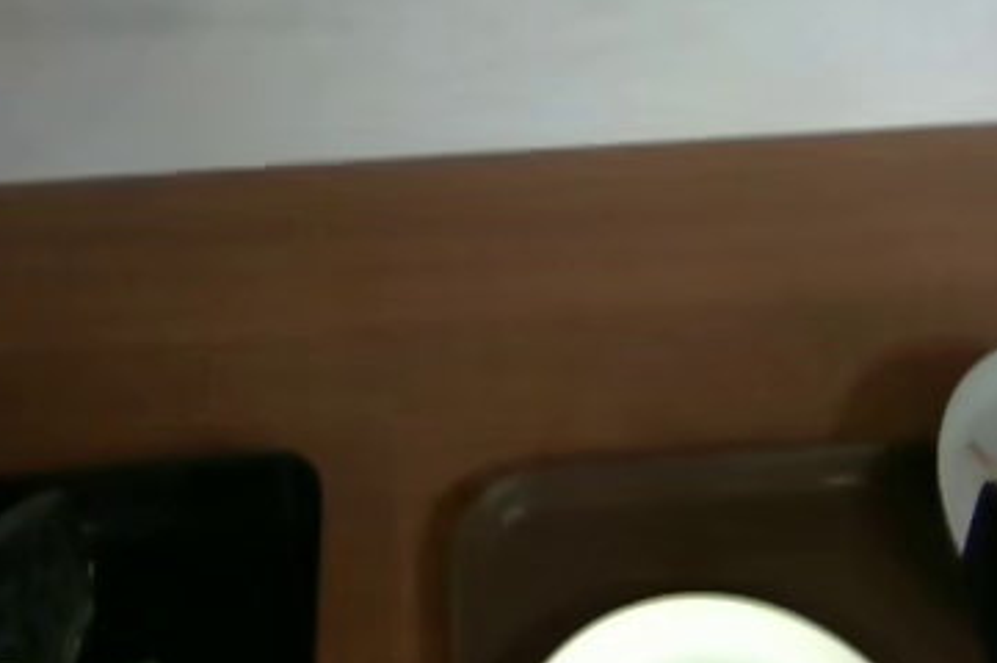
- Distance the end effector must still advance to come level with the smaller black tray at (214,526)?
- 9.9 inches
- Which way should I jog the tool to line it up with the smaller black tray at (214,526), left or right?
- left
